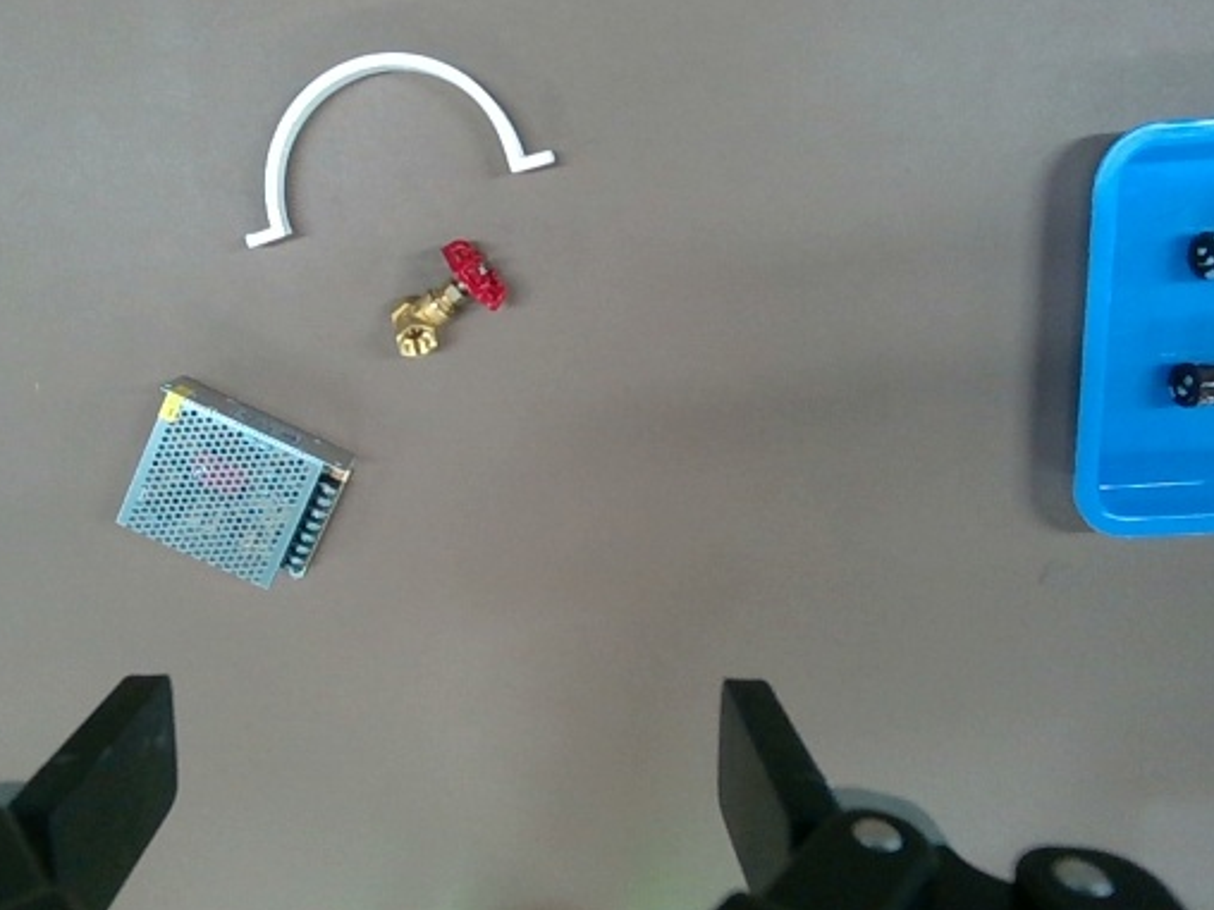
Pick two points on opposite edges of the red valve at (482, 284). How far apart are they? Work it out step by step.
Actual size: about 4.8 cm
Opposite edges: (451, 244), (500, 307)
Apparent size = sqrt((500 - 451)^2 + (307 - 244)^2) = 80 px
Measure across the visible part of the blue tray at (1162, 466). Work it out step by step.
Actual size: about 26.1 cm
Opposite edges: (1168, 125), (1168, 533)
Apparent size = 533 - 125 = 408 px
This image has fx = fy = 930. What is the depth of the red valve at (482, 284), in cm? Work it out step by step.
Depth = focal length * actual size / apparent size = 930 * 4.8 / 80 = 55.8 cm
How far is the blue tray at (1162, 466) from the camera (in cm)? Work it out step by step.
Depth = focal length * actual size / apparent size = 930 * 26.1 / 408 = 59.5 cm
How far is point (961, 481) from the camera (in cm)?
62.9
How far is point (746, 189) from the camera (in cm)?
59.3
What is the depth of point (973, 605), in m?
0.65
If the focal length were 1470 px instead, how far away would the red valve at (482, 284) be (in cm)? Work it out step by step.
Depth = focal length * actual size / apparent size = 1470 * 4.8 / 80 = 88.2 cm
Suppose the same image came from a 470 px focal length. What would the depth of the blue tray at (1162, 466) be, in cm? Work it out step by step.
Depth = focal length * actual size / apparent size = 470 * 26.1 / 408 = 30.1 cm
